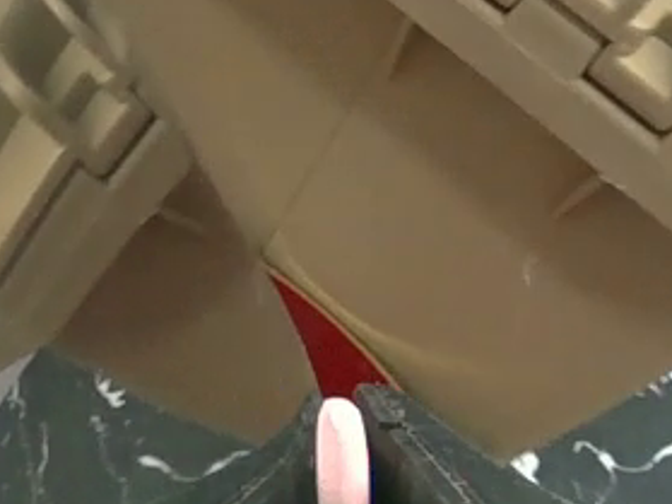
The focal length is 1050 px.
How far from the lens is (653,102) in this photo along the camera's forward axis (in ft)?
0.694

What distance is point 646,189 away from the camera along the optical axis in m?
0.224

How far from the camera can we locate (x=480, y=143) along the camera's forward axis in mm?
265

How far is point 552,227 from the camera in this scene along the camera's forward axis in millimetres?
269

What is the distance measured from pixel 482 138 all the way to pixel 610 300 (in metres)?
0.052

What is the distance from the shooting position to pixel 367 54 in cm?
26.9

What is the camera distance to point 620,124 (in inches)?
8.58

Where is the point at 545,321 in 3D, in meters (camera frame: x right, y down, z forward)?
(0.055, 0.019, 0.291)

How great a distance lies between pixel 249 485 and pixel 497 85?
13.6 cm

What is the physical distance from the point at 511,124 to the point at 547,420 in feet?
0.337

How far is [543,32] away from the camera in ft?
0.707

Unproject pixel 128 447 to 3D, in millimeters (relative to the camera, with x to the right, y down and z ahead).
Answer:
(-67, 63, 331)

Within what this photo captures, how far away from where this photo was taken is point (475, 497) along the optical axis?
102mm

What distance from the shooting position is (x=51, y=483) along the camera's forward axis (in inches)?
12.68

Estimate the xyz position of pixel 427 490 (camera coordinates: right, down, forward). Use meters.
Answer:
(0.009, 0.025, 0.109)

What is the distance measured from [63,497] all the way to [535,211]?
0.554ft
